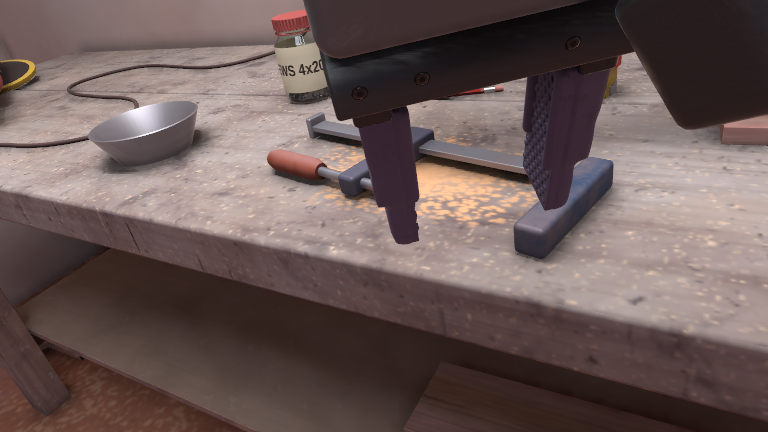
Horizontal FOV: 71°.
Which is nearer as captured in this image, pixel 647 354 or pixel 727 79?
pixel 727 79

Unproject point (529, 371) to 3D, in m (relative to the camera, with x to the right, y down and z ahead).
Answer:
(0.254, 0.271, 0.935)

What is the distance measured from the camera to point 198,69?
1.043m

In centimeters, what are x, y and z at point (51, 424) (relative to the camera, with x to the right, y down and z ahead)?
(-83.2, 52.2, 134.0)

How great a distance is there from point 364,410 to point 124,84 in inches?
29.95

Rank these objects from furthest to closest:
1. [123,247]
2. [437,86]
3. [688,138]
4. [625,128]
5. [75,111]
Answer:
[75,111]
[123,247]
[625,128]
[688,138]
[437,86]

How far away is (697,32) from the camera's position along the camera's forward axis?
2.76 inches

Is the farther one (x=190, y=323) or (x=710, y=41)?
(x=190, y=323)

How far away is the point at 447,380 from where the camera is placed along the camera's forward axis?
0.906m

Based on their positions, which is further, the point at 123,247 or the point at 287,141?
the point at 287,141

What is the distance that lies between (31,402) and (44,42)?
3.362ft

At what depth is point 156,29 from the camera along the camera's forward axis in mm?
1325

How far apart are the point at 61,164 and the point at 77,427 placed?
0.929 m

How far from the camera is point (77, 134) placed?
0.789 m

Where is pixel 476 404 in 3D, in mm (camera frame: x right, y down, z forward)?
(148, 301, 855)

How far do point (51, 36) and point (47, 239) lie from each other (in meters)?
0.737

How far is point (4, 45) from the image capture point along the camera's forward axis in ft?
5.626

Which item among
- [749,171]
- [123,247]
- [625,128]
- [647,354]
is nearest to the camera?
[647,354]

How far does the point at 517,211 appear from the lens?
0.410m

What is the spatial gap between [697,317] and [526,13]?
0.744 ft

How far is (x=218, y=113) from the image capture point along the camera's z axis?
76.4 centimetres

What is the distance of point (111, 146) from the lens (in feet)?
1.984

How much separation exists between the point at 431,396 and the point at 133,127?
60.7 cm
